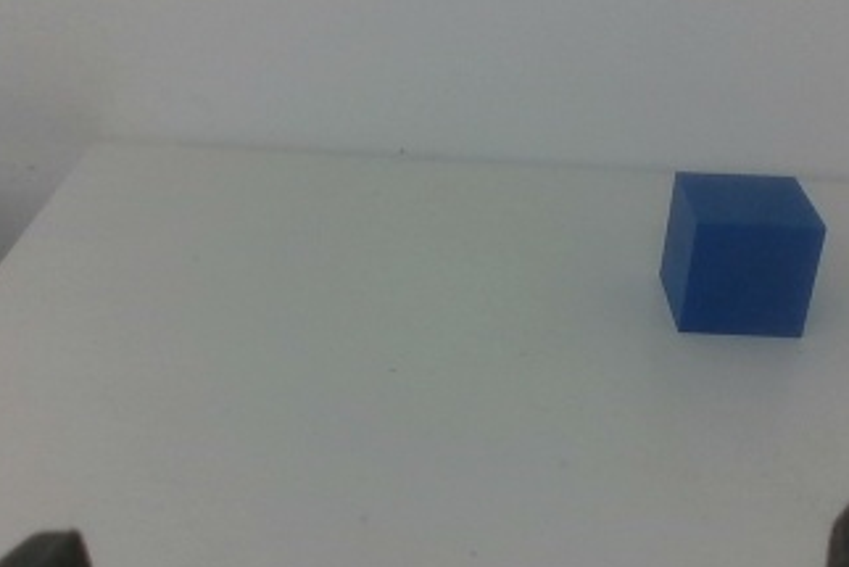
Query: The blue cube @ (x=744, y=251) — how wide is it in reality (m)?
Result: I'd put it at 0.063m.
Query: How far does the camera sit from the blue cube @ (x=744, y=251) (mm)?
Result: Around 467mm.
